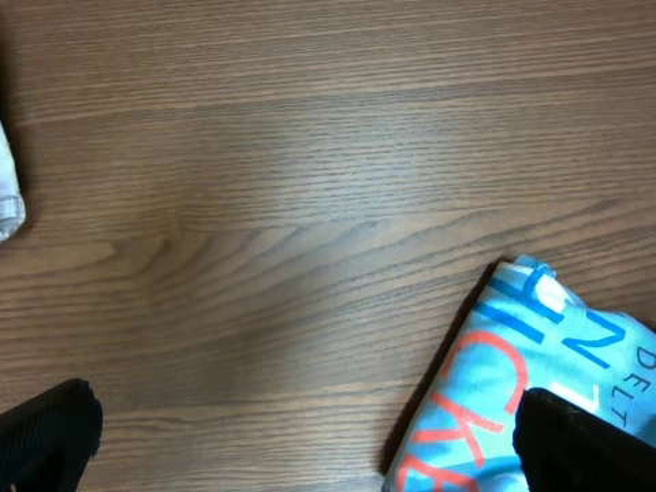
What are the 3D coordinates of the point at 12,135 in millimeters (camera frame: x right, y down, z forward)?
(-216, -75, 292)

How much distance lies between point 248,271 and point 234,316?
3.4cm

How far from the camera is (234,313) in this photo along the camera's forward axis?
0.315m

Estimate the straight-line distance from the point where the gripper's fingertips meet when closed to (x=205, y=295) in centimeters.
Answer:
23.2

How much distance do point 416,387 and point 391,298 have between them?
0.229ft

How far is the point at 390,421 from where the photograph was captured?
1.090 feet

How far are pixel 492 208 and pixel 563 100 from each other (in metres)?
0.095

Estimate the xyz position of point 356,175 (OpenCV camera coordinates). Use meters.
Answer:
(0.020, -0.050, 0.319)

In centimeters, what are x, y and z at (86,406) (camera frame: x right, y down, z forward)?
(-5.0, 3.3, 8.9)

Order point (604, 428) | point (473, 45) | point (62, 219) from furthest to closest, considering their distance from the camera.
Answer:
1. point (473, 45)
2. point (62, 219)
3. point (604, 428)

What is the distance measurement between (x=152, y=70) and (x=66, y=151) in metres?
0.081

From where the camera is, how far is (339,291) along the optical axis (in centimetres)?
32.3

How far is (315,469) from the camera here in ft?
1.076

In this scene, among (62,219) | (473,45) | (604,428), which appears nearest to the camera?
(604,428)

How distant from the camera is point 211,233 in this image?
1.019ft

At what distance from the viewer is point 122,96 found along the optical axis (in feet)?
0.980

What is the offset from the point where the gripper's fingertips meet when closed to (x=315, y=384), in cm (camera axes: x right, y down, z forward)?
(-0.4, 6.8, 22.9)

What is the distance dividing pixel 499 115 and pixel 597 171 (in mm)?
87

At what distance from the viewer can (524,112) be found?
0.330 meters

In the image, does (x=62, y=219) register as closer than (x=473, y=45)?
Yes

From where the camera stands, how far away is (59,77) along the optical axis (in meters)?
0.294

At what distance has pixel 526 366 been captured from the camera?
29.9 cm

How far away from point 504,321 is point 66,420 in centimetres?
28.3

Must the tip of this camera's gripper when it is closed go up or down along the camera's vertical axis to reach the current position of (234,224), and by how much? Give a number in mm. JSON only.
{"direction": "up", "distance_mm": 49}

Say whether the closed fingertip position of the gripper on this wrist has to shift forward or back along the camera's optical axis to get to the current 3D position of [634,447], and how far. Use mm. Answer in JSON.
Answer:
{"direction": "back", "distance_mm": 26}

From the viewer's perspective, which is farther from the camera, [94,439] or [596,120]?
[596,120]

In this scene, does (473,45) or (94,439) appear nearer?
(94,439)
